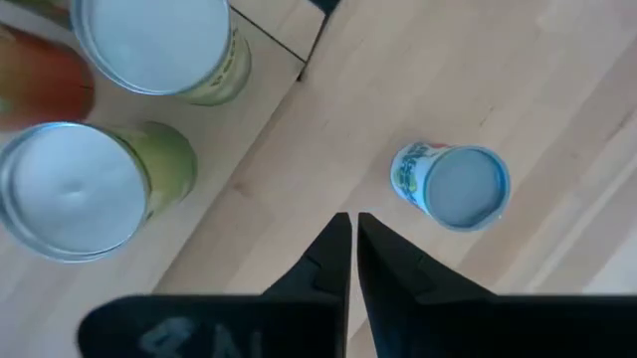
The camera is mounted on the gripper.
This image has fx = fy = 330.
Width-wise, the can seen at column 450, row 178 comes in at 0.06 m.
